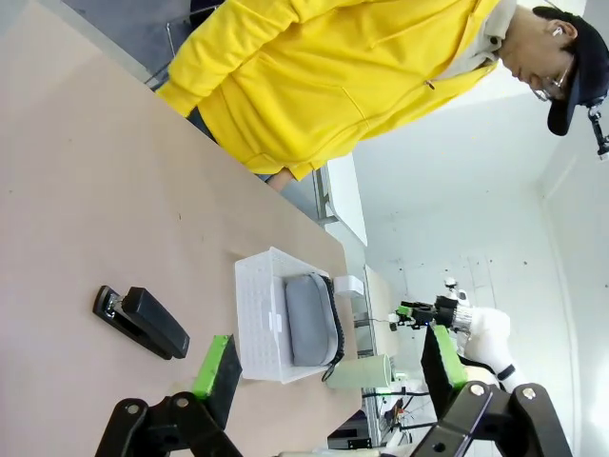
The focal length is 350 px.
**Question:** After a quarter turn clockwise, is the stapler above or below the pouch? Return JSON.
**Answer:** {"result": "above"}

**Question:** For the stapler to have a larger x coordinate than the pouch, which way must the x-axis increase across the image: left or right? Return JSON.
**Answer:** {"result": "left"}

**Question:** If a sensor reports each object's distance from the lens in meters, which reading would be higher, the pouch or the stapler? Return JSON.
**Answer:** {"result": "the pouch"}

